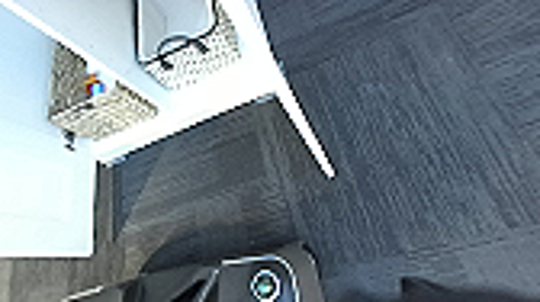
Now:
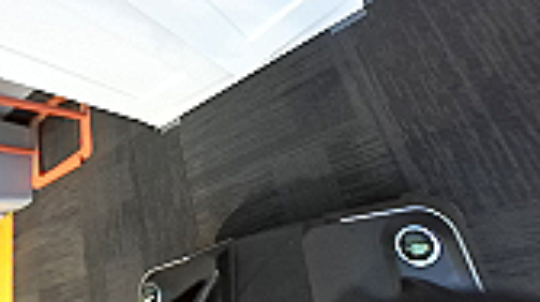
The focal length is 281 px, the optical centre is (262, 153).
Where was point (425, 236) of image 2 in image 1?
[271, 279]
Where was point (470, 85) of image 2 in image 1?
[347, 161]
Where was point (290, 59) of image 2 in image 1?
[222, 120]
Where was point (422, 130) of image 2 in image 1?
[311, 192]
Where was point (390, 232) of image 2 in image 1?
[249, 275]
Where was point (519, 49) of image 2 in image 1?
[379, 139]
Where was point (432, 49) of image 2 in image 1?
[324, 130]
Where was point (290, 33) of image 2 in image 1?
[222, 101]
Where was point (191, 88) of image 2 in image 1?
[134, 134]
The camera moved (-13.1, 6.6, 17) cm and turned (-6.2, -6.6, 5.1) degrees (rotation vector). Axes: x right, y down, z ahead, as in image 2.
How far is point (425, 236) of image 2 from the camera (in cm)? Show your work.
Same point in image 1: (271, 279)
Lens distortion: small
With the camera's turn undone = (271, 279) rotated by (6.2, 6.6, -5.1) degrees = (312, 243)
Shift in x = 312 - 425 = -113 px
Pixels from centre = 312 - 262 = 50 px
Depth = (focal length * move right - pixels from centre * move ahead) / shift = (281 * (-13.1) - 50 * 17) / (-113) = (-3681.1 - 850) / (-113) = -4531.1 / (-113) = 40.1 cm
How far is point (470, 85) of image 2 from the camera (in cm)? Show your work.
Same point in image 1: (347, 161)
Lens distortion: small
With the camera's turn undone = (347, 161) rotated by (6.2, 6.6, -5.1) degrees = (383, 121)
Shift in x = 383 - 470 = -87 px
Pixels from centre = 383 - 262 = 121 px
Depth = (focal length * move right - pixels from centre * move ahead) / shift = (281 * (-13.1) - 121 * 17) / (-87) = (-3681.1 - 2057) / (-87) = -5738.1 / (-87) = 66.0 cm
